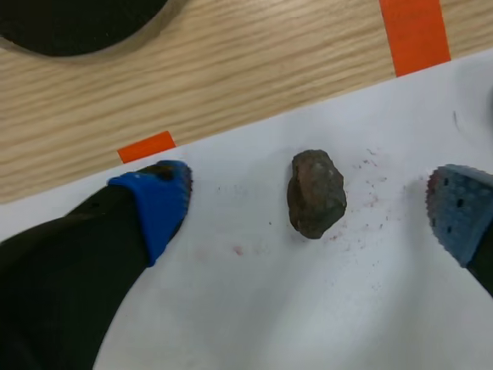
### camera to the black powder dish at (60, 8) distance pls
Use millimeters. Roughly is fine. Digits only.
101

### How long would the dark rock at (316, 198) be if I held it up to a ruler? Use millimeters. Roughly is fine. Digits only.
28

